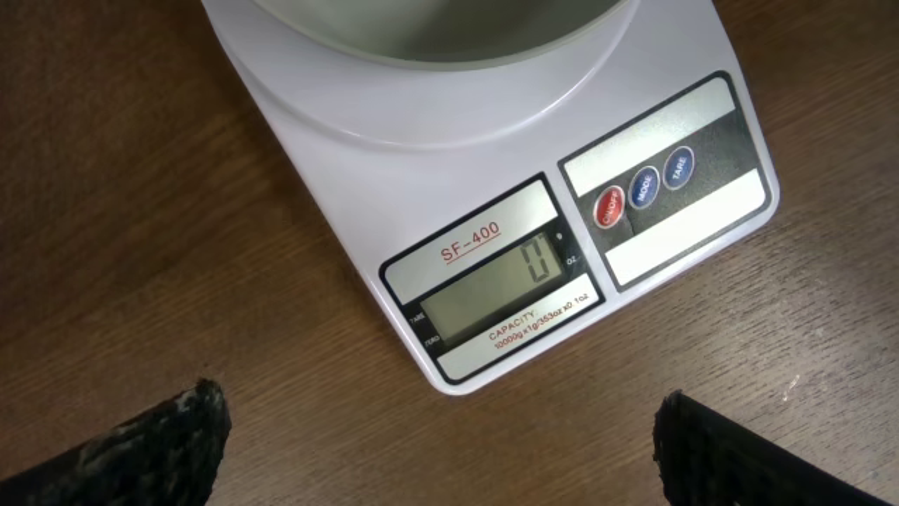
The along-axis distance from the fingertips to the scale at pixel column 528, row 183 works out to 8.5 cm.
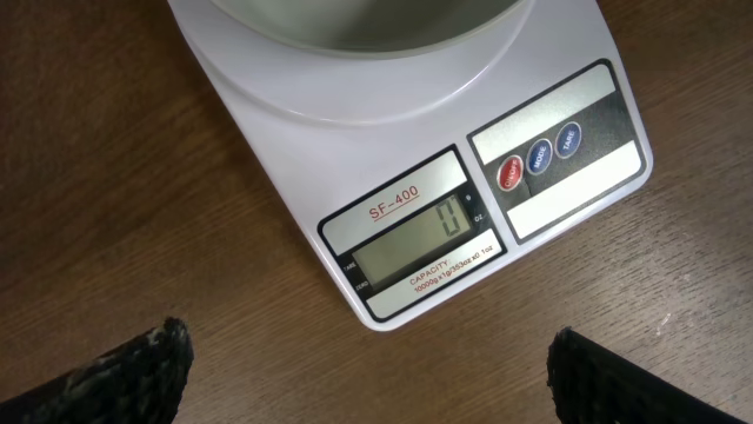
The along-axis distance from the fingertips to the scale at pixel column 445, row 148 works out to 8.5 cm.
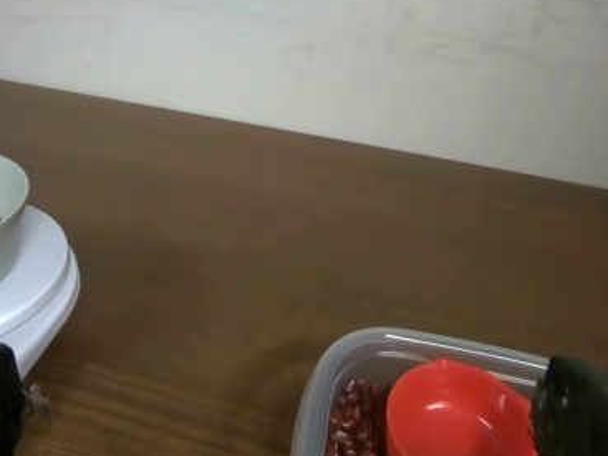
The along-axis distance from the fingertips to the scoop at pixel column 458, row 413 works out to 9.9 cm.
